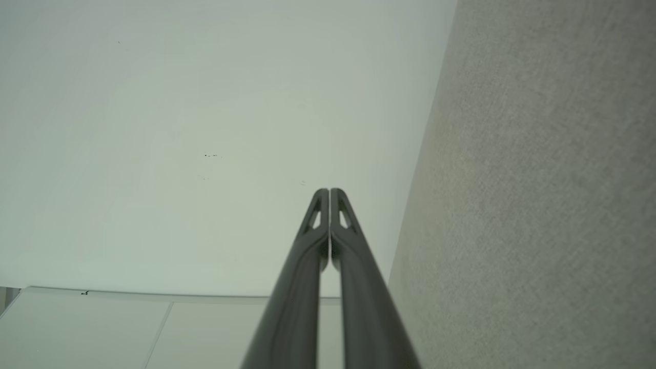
What distance is point (175, 286) from the camera at?
A) 16.2 in
B) 32.8 in
C) 8.0 in
D) 66.4 in
Answer:
B
What's farther from the viewpoint: point (201, 214) or point (591, 50)?
A) point (201, 214)
B) point (591, 50)
Answer:
A
Say how far point (175, 286) is from point (270, 164).
A) 10.2 in
B) 22.7 in
C) 15.2 in
Answer:
B
In this image, is point (528, 343) over 20 in away from the camera?
A) Yes
B) No
Answer:
B
Distance of point (270, 164) from the lens?
A) 25.6 in
B) 87.8 in
C) 38.6 in
D) 58.2 in
Answer:
A
If I'm looking through this camera, how far away is point (467, 36)?
A) 14.5 in
B) 10.2 in
C) 7.1 in
Answer:
B
How far is point (173, 288) from where the picture was taken?
A) 32.8 in
B) 49.4 in
Answer:
A
Calculate the distance from point (173, 288) to point (528, 343).
A) 78.8 in
B) 335.3 in
C) 38.2 in
D) 162.6 in
Answer:
C
